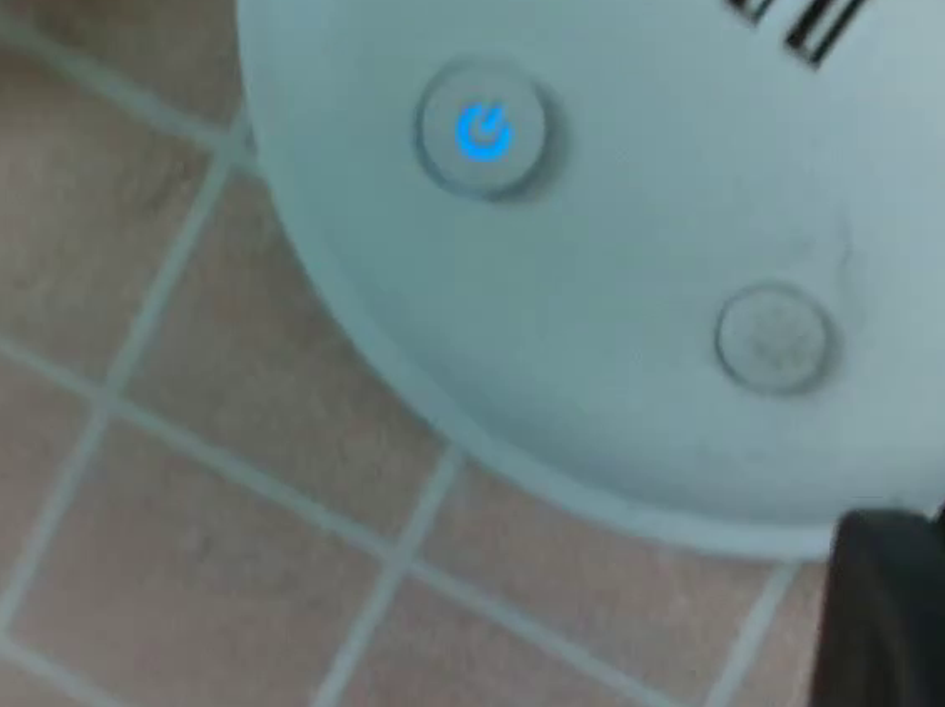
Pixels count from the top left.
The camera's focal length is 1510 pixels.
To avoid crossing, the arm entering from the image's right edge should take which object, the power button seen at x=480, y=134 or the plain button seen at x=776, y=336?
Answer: the plain button
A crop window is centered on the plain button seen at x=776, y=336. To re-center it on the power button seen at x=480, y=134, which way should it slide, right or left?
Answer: left
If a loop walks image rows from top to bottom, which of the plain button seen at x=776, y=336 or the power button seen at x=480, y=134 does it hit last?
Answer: the plain button
